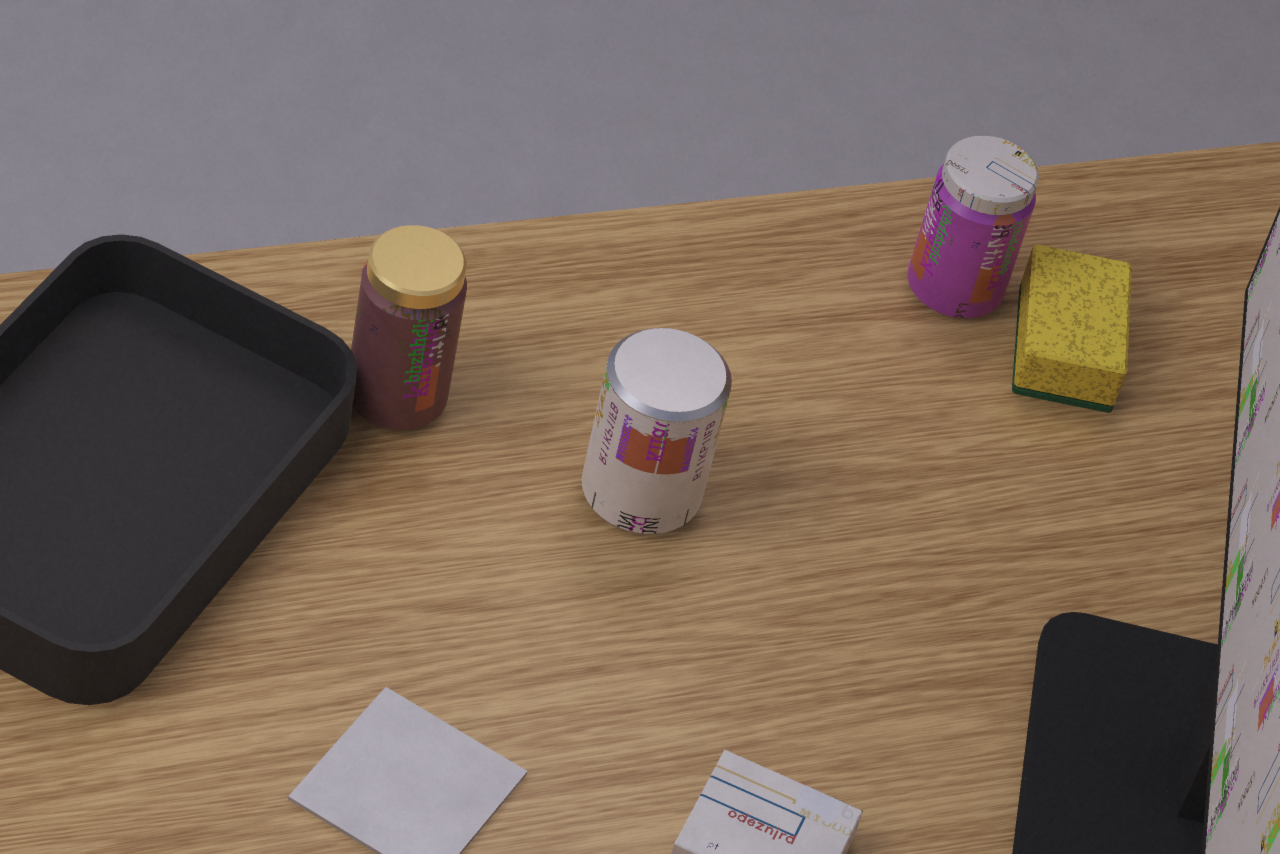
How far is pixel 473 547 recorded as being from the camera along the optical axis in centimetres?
209.0

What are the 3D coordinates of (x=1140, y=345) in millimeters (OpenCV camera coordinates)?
(325, -53, 2292)

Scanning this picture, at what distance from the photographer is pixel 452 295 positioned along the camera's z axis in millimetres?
2066

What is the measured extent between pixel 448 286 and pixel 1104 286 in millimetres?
459

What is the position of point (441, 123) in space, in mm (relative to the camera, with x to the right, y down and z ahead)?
(-184, -281, 3267)

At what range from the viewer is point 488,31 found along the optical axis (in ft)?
11.03

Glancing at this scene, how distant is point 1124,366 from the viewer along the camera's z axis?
7.283 feet

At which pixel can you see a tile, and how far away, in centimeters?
(407,781), 196.5 centimeters

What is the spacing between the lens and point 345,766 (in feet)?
6.45

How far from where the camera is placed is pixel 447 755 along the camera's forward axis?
198.1 cm

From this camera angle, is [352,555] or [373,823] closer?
[373,823]

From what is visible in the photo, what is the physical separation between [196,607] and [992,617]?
0.48 meters

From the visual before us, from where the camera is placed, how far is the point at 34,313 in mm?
2109

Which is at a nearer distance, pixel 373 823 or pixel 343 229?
pixel 373 823

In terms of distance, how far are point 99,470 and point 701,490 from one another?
1.170ft

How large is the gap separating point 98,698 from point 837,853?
0.42m

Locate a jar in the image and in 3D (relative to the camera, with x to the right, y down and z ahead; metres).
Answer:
(408, 326), at (-0.135, -0.059, 2.067)

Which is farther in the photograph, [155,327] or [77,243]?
[77,243]

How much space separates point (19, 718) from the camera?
77.01 inches
